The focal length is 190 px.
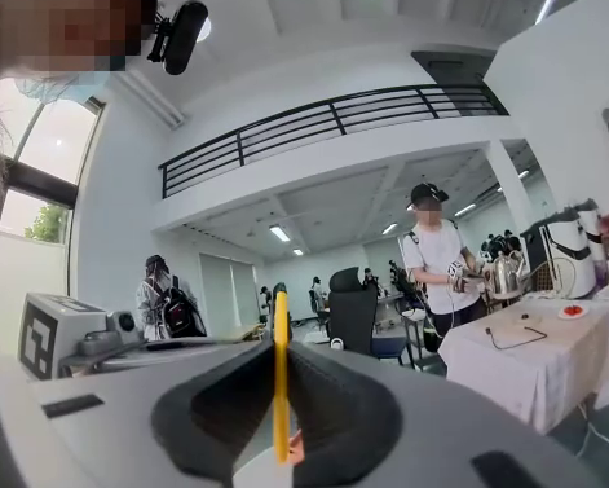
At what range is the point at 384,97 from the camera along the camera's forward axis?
2661 mm

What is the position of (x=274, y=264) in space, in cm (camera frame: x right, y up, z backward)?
(-84.3, -58.8, -545.8)

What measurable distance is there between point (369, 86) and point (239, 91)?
2279mm

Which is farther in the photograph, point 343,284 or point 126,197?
point 126,197

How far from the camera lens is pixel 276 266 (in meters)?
5.453

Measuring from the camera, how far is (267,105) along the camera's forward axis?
282.3 centimetres

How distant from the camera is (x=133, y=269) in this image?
2.144 m

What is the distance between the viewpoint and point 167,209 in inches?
103.36

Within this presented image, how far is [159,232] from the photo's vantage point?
276.0 cm

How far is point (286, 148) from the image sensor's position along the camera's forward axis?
8.906 feet

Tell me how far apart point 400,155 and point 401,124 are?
0.463 metres

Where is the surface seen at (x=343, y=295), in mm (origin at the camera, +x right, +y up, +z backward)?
(305, -402, -1482)

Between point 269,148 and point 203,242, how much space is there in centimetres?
254.3

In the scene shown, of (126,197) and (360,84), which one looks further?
(360,84)

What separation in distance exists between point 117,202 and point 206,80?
2.755m

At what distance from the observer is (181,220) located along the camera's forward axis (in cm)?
263.9

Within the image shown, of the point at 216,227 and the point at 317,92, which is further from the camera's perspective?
the point at 216,227
